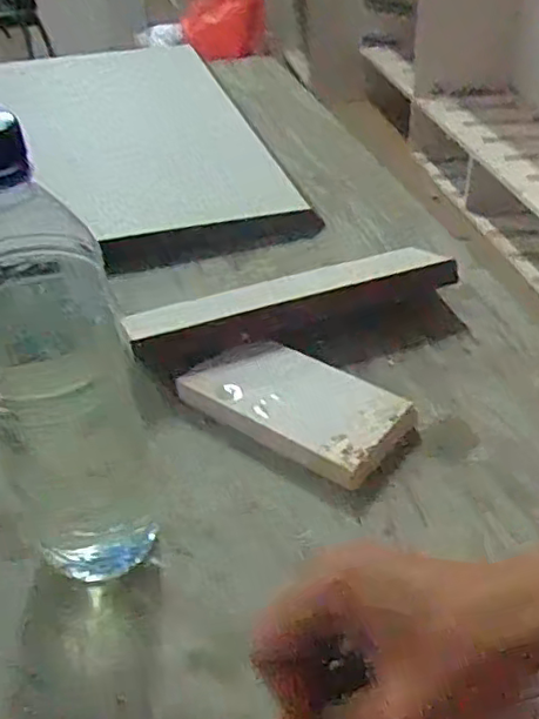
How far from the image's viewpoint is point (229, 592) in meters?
0.365

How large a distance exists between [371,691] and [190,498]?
177 millimetres

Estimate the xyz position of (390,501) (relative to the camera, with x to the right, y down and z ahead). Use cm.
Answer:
(6.9, 8.0, 40.3)

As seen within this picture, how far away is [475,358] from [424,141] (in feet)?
7.186

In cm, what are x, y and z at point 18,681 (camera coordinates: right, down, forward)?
(-11.9, 15.3, 33.9)

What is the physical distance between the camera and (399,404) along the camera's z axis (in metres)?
0.441

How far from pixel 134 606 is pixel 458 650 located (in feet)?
0.579

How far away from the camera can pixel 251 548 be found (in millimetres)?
391

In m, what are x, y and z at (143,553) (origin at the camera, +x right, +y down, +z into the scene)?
(-0.068, 0.105, 0.387)

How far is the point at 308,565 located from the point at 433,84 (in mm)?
2398

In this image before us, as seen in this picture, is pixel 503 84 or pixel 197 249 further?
pixel 503 84

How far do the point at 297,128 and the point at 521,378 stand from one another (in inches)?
18.15

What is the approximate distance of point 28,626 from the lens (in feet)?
1.194

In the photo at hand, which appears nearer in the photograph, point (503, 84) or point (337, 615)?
point (337, 615)

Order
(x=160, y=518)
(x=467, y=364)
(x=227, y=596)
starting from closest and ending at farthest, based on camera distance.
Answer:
(x=227, y=596) → (x=160, y=518) → (x=467, y=364)

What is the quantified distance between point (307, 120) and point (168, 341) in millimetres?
457

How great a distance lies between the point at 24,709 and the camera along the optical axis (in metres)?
0.330

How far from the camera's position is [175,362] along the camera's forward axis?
1.580 feet

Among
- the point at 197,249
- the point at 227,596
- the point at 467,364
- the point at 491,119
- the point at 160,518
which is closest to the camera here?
the point at 227,596

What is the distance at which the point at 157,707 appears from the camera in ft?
1.057

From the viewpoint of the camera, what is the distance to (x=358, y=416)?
0.435 metres

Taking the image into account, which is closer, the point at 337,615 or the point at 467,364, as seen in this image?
the point at 337,615

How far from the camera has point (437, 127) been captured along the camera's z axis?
8.221 ft
